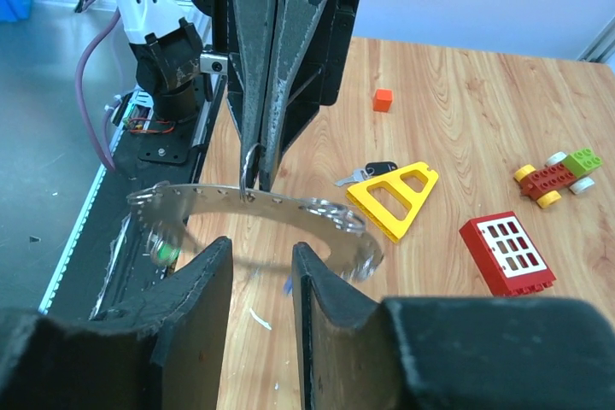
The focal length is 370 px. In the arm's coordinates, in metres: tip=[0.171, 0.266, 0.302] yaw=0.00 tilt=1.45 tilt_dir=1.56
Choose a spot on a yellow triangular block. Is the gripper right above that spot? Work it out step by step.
Yellow triangular block: pixel (394, 226)
Spot straight below the gripper: (249, 365)
Offset right in the image ≈ 0.178 m
Offset up in the image ≈ 0.164 m
Image right, in the arm's axes = (cos(yaw), sin(yaw)) = (cos(0.00), sin(0.00)) = (1.000, 0.000)
Image up, in the arm's axes = (-sin(yaw), cos(yaw)) = (0.000, 1.000)
Move = offset right · image right + offset up · image up = 0.178 · (1.000, 0.000) + 0.164 · (0.000, 1.000) = (0.178, 0.164) m
Target = tip + move = (0.171, 0.266) + (0.178, 0.164) = (0.349, 0.430) m
Length of the move = √(0.178² + 0.164²) = 0.242 m
Lined up (within 0.02 m)? 0.242 ≥ 0.02, so no
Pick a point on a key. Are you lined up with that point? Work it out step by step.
Key: pixel (359, 177)
Spot straight below the gripper: (249, 365)
Offset right in the image ≈ 0.146 m
Offset up in the image ≈ 0.251 m
Image right, in the arm's axes = (cos(yaw), sin(yaw)) = (cos(0.00), sin(0.00)) = (1.000, 0.000)
Image up, in the arm's axes = (-sin(yaw), cos(yaw)) = (0.000, 1.000)
Move = offset right · image right + offset up · image up = 0.146 · (1.000, 0.000) + 0.251 · (0.000, 1.000) = (0.146, 0.251) m
Target = tip + move = (0.171, 0.266) + (0.146, 0.251) = (0.317, 0.517) m
Length of the move = √(0.146² + 0.251²) = 0.290 m
Lined up (within 0.02 m)? 0.290 ≥ 0.02, so no
